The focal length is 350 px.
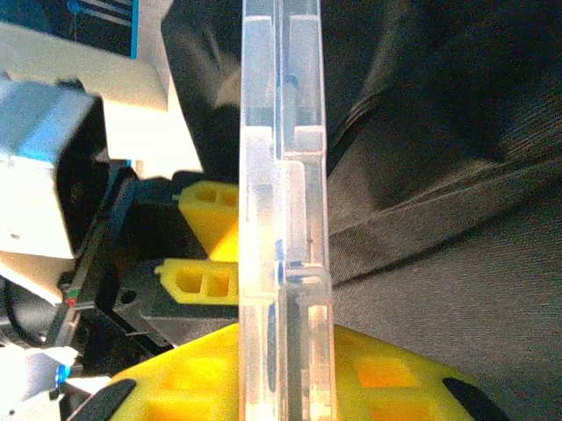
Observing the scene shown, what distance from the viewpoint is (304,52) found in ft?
0.233

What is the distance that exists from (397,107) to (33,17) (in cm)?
69.6

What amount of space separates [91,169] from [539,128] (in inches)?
5.70

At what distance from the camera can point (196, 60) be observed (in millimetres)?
217

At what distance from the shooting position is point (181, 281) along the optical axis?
13.3 centimetres

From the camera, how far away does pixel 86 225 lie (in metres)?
0.128

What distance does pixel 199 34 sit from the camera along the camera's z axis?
0.206 metres

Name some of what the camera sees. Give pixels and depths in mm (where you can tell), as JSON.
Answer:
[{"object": "bag", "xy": [439, 263], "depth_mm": 136}, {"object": "clear flat plastic case", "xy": [281, 175]}]

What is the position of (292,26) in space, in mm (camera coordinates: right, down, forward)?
(2, -40, 72)

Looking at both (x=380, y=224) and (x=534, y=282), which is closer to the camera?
(x=534, y=282)

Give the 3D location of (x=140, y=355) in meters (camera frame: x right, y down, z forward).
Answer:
(-0.062, 0.062, 0.150)

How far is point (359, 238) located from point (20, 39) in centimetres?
48.5

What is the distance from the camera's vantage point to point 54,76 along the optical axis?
0.416 m

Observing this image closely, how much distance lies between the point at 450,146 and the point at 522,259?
4.5cm

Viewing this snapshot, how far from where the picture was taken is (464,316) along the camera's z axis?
0.131 meters

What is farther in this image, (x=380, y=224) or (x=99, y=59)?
(x=99, y=59)

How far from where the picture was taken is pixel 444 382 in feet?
0.200

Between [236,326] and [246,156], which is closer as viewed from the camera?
[246,156]
